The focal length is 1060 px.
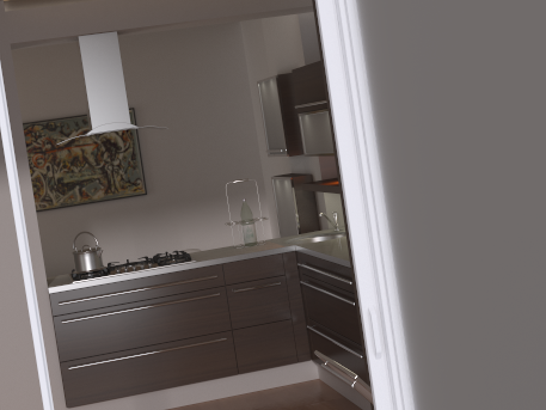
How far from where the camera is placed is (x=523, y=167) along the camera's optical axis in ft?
11.7

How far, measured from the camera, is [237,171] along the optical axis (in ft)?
32.3

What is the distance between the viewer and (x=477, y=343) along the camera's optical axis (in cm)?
354

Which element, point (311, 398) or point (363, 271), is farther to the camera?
point (311, 398)

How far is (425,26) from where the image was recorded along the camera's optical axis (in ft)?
11.3

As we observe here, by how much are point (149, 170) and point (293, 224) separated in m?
2.26

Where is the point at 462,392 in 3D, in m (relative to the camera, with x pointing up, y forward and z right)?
(-0.62, 3.53, 0.62)

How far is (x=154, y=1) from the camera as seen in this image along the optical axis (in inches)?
263

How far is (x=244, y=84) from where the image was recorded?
9.83m

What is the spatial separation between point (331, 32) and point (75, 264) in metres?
3.66

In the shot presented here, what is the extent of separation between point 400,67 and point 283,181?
14.7 ft

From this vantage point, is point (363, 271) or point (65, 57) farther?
point (65, 57)

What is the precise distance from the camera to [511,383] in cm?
357

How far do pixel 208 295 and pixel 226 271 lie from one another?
19 cm

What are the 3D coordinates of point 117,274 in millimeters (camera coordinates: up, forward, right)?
(-434, 6645, -975)

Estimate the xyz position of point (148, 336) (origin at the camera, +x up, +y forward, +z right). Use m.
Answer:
(-0.82, 6.67, -0.78)

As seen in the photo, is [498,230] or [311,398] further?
[311,398]

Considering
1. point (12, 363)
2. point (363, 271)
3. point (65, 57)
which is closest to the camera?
point (363, 271)

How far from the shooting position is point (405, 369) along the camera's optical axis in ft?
11.4

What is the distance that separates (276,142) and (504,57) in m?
4.47

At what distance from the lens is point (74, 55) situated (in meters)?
9.44

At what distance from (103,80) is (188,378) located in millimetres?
1963

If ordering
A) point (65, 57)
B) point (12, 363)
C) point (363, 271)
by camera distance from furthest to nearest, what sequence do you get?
point (65, 57), point (12, 363), point (363, 271)
